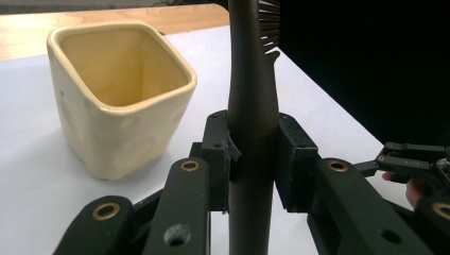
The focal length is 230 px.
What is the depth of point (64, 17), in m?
0.339
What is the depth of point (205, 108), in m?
0.322
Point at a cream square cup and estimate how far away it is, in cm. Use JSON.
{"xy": [124, 77], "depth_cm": 22.3}
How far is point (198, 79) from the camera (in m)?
0.353
